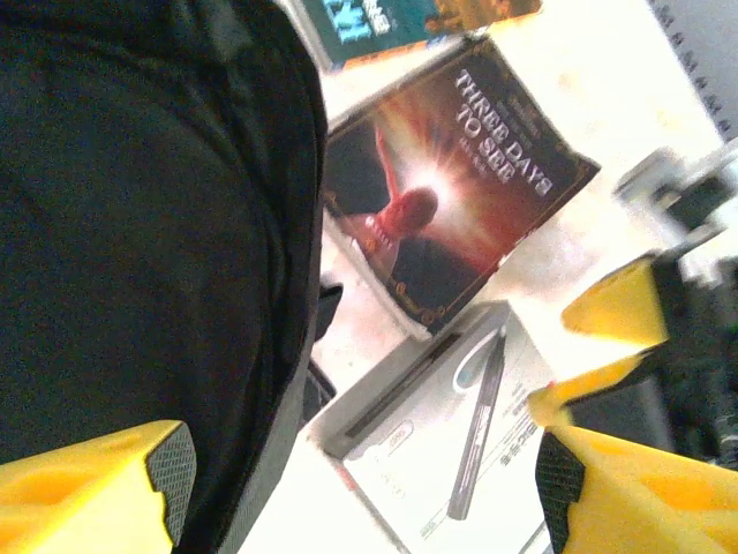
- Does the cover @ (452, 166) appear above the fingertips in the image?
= yes
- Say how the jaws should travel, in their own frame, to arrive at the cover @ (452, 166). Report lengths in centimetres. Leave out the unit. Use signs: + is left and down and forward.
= (-6.2, -0.3, 25.5)
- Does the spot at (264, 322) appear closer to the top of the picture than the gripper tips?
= yes
